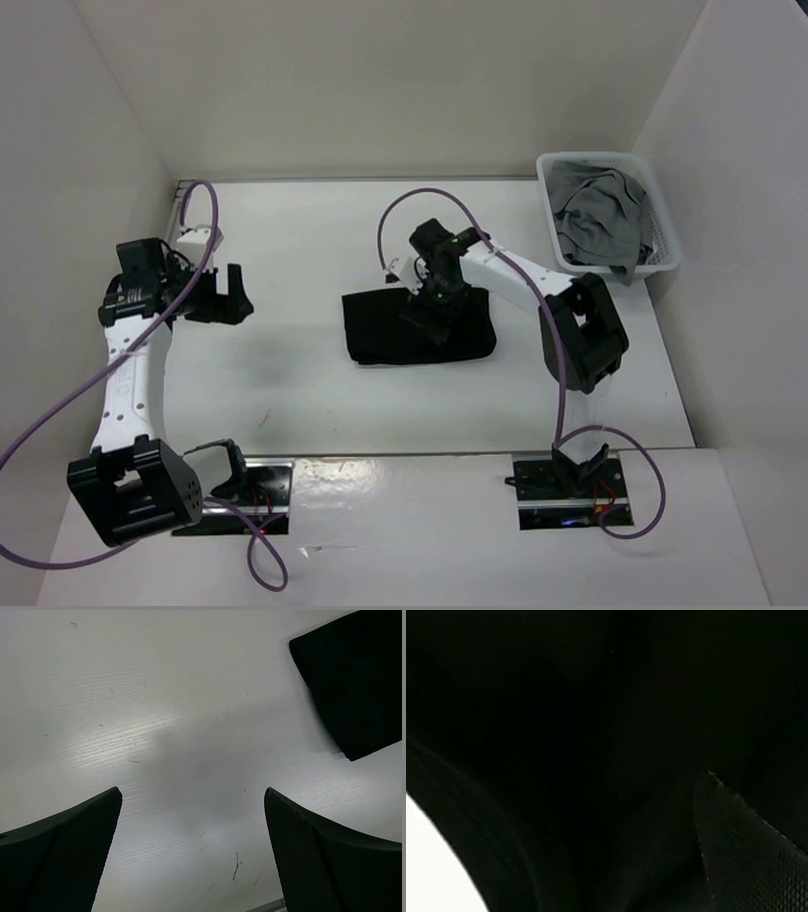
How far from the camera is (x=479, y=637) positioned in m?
0.169

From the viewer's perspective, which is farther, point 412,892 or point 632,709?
point 412,892

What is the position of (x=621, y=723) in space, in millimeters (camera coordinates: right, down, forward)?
(4, -12, 188)

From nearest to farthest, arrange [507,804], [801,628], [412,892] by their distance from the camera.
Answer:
[801,628] → [507,804] → [412,892]

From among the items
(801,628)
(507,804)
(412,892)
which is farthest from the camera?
(412,892)

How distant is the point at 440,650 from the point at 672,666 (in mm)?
70

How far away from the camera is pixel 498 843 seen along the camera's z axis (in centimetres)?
21.4

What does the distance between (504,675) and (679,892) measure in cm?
10.5

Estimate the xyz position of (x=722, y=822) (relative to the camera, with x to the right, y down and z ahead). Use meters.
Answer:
(0.024, 0.013, 0.130)

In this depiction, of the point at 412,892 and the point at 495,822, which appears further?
the point at 412,892

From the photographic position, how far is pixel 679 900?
0.741 ft

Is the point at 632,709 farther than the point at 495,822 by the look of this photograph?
No

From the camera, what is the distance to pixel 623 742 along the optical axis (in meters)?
0.192

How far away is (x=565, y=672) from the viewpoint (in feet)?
0.584

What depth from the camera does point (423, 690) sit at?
6.95 inches

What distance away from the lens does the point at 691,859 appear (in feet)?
0.715

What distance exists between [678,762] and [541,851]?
5.7 centimetres

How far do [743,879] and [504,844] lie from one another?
0.378 ft

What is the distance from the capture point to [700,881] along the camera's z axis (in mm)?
222

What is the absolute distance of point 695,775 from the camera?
198 millimetres

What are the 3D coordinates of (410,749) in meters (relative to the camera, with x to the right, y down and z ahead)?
(-0.066, -0.004, 0.191)

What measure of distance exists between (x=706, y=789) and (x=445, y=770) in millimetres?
93
